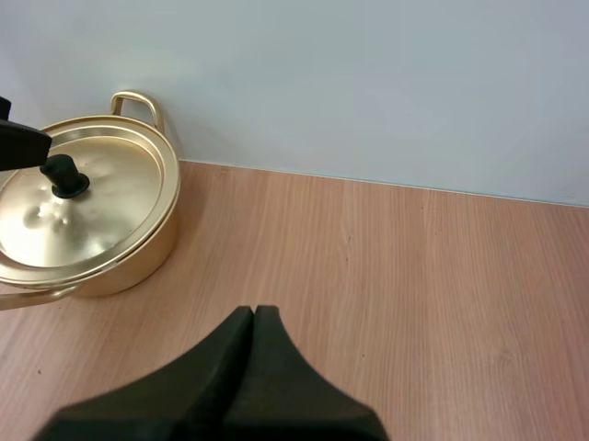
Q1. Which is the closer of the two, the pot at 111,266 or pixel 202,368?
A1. pixel 202,368

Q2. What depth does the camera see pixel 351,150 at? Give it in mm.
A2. 348

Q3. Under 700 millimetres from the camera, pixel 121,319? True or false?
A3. True.

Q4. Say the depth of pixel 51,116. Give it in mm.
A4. 374

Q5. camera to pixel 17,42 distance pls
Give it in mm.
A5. 301

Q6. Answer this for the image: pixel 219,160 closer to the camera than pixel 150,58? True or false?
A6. False.

